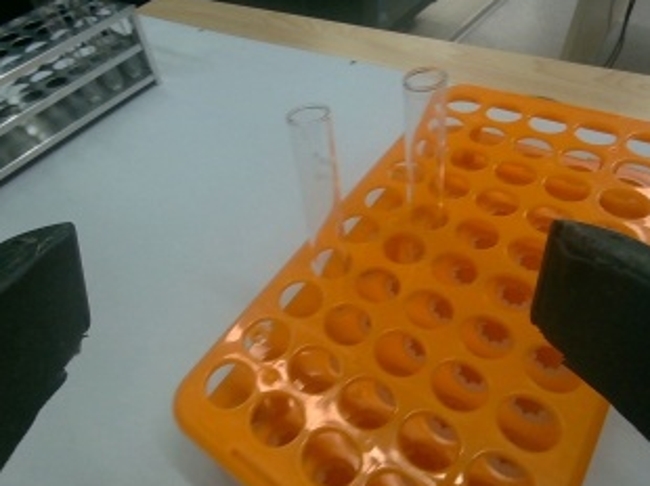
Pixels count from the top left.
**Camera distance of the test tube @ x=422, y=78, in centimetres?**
16.3 centimetres

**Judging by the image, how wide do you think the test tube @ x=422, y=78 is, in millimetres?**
16 millimetres

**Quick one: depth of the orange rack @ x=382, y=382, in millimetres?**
159 millimetres

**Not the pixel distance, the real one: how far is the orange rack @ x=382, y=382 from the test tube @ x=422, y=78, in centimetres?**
10.9 centimetres

